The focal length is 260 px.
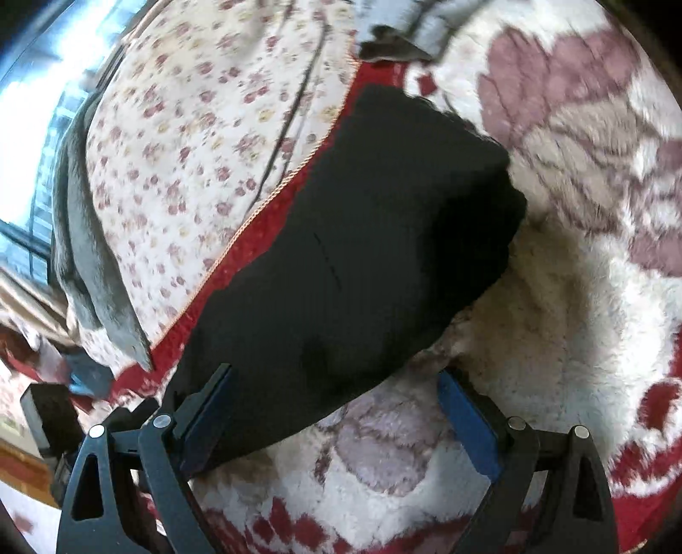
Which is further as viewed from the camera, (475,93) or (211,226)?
(211,226)

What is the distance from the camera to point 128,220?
419mm

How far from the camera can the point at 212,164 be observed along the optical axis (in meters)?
0.360

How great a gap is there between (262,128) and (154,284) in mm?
405

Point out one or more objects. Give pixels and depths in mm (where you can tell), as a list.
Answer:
- grey-green towel-like cloth (85, 256)
- pants (367, 239)
- quilt (205, 141): 349 mm

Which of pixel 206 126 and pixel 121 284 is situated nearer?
pixel 206 126

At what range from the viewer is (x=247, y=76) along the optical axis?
30.3 centimetres

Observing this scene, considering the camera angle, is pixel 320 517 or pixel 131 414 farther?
pixel 131 414

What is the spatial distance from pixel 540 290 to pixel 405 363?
0.076m

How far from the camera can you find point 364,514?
0.102 metres

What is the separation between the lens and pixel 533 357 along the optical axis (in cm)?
8.6

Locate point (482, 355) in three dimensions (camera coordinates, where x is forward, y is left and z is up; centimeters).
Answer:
(10.3, -6.5, -2.8)

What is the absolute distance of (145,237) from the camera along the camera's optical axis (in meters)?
0.436

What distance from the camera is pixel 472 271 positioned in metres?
0.108

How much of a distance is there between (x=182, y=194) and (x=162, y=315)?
29.4cm

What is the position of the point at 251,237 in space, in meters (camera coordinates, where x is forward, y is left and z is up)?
(0.391, 0.137, 0.089)

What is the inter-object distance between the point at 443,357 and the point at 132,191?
59.7cm

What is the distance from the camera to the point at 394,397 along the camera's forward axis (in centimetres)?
12.3
